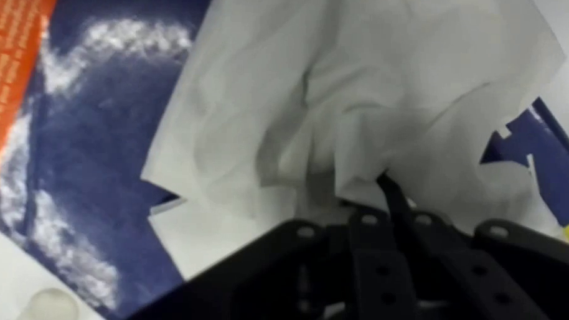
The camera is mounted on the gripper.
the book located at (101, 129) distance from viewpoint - 0.15 m
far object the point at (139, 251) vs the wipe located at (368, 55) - the point at (139, 251)
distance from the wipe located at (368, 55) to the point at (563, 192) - 0.10 m
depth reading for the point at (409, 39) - 0.15 m
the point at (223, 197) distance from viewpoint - 0.16 m
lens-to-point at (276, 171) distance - 0.16 m
